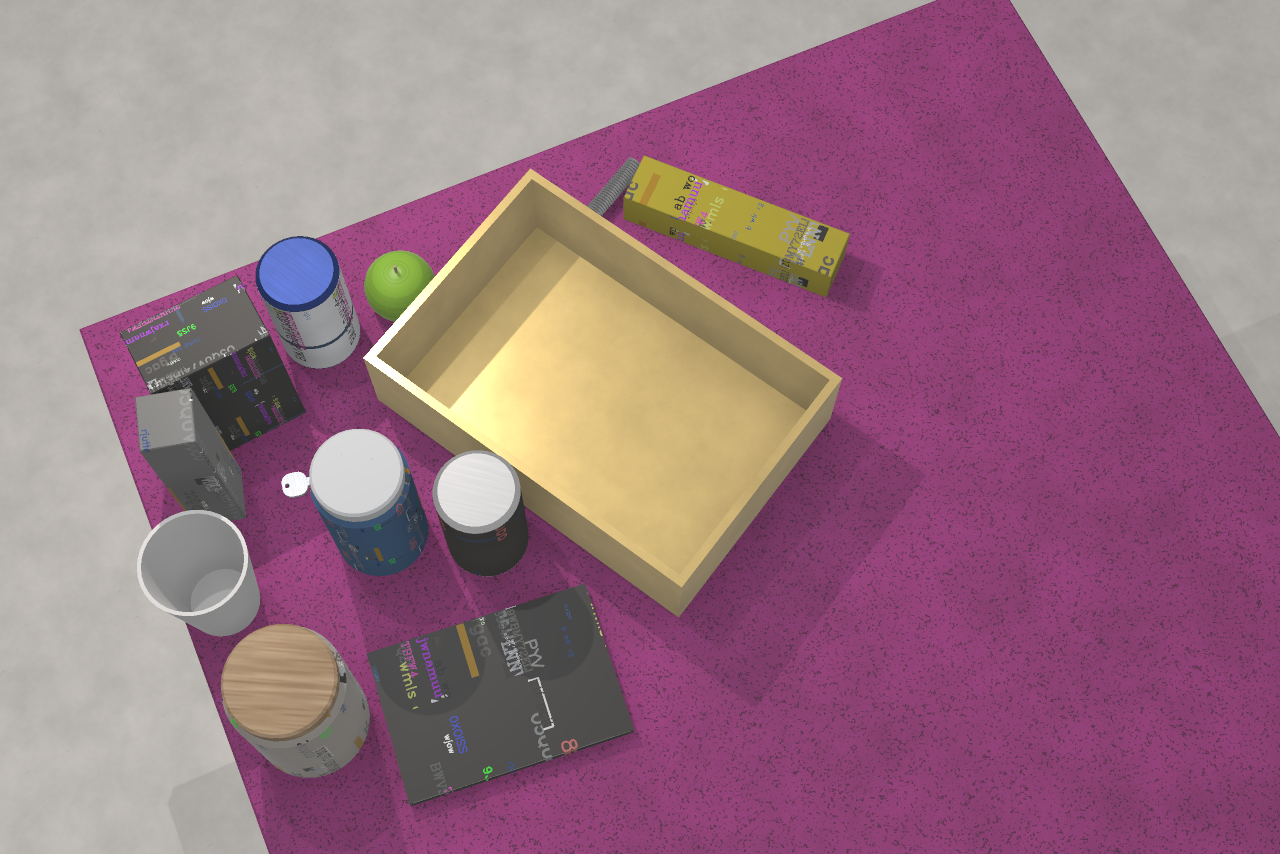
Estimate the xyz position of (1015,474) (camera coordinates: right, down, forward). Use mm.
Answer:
(310, 39, 1436)

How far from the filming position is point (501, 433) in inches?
56.82

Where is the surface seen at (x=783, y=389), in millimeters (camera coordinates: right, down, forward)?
(119, -31, 1448)

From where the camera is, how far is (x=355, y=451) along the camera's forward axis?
1.28m

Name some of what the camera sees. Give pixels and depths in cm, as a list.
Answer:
- jar (368, 501): 126.6 cm
- key (295, 484): 142.6 cm

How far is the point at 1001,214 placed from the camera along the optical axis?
152.4 centimetres

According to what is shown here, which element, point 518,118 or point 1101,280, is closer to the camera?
point 1101,280

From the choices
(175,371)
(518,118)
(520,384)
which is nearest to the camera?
(175,371)

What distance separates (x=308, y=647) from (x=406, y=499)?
134mm

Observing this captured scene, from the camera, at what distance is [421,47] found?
2452 mm

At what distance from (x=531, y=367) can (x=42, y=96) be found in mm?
1276

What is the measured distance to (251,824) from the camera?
2.06 meters

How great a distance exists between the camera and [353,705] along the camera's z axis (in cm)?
127.6

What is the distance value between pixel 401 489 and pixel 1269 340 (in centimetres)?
144.1

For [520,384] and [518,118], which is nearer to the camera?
[520,384]

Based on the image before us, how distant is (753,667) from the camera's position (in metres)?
1.38

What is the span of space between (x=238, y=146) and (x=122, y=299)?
26.9 cm

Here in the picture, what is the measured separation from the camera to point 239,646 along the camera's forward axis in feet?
4.04
